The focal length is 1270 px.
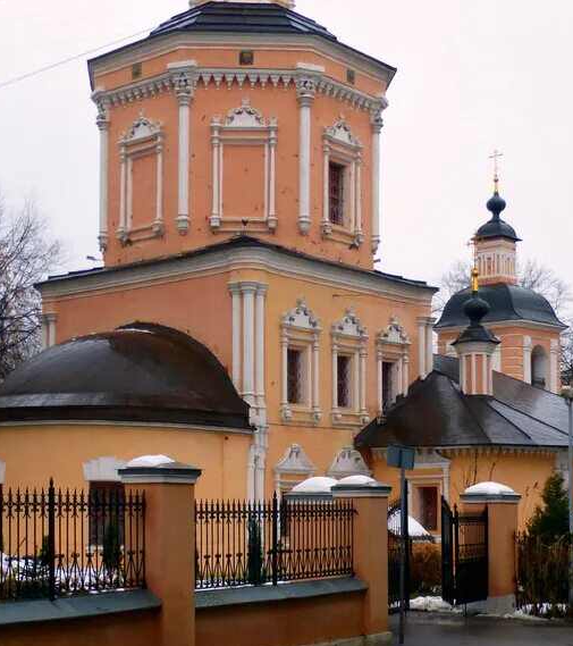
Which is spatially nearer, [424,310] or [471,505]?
[471,505]

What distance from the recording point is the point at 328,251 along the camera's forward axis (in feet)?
91.2

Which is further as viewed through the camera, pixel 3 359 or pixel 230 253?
pixel 3 359

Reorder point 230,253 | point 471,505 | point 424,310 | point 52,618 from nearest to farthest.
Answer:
point 52,618
point 471,505
point 230,253
point 424,310

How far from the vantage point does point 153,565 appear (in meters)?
12.7

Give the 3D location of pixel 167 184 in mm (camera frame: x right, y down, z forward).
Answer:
(-2572, -2988, 27361)

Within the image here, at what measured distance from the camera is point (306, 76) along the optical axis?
89.4ft

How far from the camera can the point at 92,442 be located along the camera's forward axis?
73.3 ft

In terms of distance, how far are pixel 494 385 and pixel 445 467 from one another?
24.8 ft

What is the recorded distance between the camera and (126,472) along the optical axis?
12.9 m

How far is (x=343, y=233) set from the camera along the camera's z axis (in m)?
28.2

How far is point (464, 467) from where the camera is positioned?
27341 mm

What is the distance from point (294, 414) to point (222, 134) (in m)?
6.20

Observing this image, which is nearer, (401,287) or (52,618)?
(52,618)

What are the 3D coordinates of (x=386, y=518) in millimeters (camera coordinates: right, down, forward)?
(1260, 2449, 16172)

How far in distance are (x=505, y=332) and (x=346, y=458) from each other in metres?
17.2

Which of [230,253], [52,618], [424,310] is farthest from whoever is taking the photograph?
[424,310]

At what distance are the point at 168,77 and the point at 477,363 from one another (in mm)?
10479

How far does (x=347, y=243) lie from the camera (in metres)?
28.3

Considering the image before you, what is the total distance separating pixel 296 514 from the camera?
15084mm

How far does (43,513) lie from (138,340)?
12.6 metres

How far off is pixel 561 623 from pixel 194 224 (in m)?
11.9

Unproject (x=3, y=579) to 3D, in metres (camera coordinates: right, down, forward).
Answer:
(-2.55, 2.31, 11.74)
